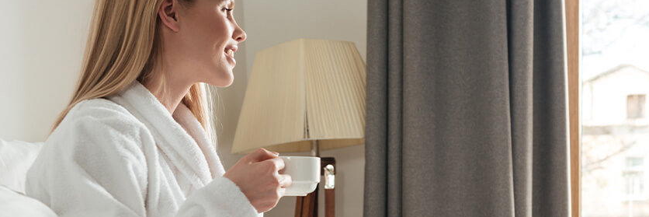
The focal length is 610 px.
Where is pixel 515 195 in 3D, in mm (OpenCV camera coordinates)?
(633, 289, 2024)

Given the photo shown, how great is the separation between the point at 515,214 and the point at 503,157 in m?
0.20

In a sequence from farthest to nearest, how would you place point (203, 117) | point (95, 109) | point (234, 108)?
point (234, 108) → point (203, 117) → point (95, 109)

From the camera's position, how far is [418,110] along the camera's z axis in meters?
2.06

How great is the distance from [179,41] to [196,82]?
8cm

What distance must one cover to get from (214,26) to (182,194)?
28 centimetres

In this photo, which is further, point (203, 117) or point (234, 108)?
point (234, 108)

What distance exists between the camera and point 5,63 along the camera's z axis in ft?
3.96

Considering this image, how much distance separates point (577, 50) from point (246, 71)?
126 cm

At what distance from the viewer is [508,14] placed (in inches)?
82.5

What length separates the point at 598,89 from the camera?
7.23 feet

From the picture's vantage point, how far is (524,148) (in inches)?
78.4

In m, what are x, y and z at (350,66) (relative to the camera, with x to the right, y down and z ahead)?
(0.08, -0.14, 2.00)

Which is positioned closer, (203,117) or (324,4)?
(203,117)

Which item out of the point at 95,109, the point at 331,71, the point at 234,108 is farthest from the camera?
the point at 234,108

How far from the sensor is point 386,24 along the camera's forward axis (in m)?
2.16

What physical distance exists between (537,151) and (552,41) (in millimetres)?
378

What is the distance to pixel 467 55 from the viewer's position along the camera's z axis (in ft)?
6.77

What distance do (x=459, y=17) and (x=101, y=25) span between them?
1379 millimetres

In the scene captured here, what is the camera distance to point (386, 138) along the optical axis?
2131 mm

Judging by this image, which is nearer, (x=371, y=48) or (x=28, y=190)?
(x=28, y=190)

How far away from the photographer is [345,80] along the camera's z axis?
197 cm

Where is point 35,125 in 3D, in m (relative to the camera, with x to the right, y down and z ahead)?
(-0.61, 0.04, 1.32)
